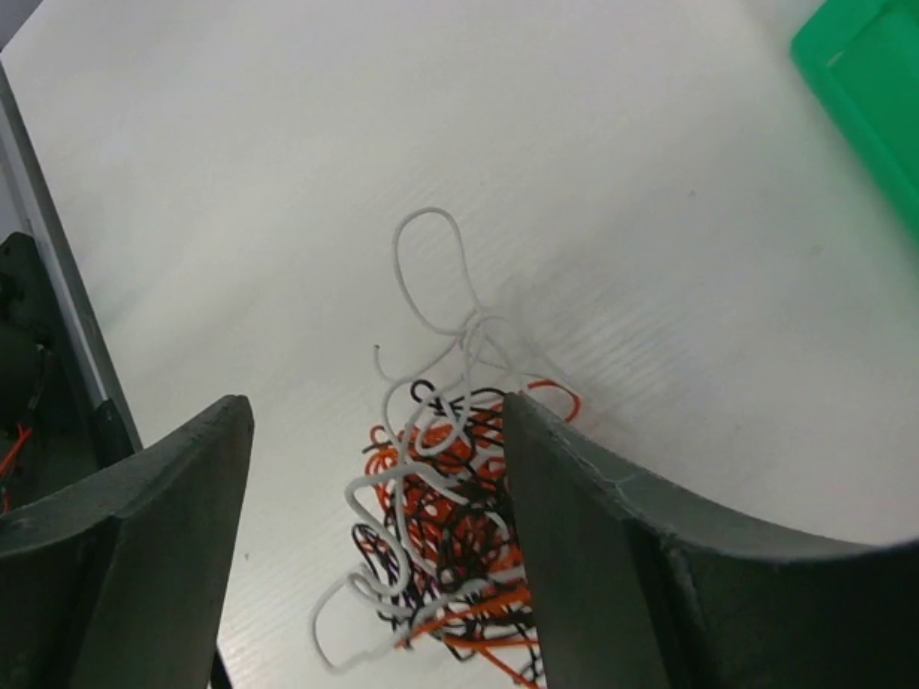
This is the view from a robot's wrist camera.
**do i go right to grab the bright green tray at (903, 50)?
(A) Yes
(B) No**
A

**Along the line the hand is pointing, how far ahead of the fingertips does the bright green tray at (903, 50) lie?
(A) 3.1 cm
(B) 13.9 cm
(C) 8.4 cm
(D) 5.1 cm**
C

